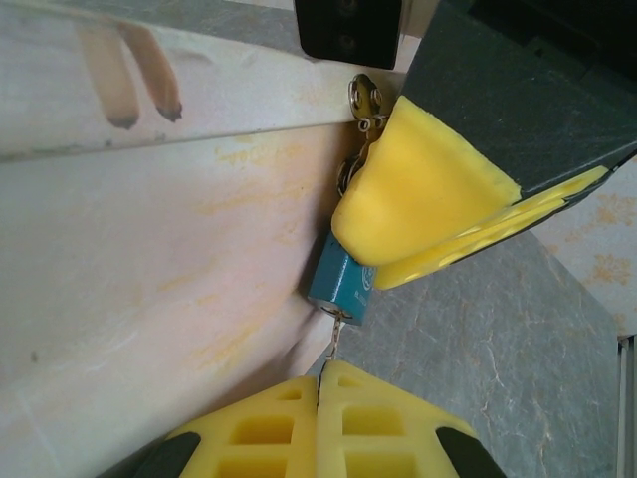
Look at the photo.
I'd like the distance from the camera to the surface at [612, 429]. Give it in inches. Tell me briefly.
The surface at [612, 429] is at a depth of 16.2 inches.
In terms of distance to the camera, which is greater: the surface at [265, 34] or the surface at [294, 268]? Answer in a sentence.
Of the pair the surface at [265, 34] and the surface at [294, 268], the one farther out is the surface at [265, 34].
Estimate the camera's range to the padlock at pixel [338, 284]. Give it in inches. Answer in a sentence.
Relative to the camera, the padlock at pixel [338, 284] sits at a depth of 3.6 inches.
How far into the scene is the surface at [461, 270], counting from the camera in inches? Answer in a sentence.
The photo places the surface at [461, 270] at a depth of 17.3 inches.
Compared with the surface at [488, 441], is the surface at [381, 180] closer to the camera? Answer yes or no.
Yes
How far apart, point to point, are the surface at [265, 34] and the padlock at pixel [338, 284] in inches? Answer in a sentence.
The direct distance between the surface at [265, 34] and the padlock at pixel [338, 284] works out to 21.1 inches.
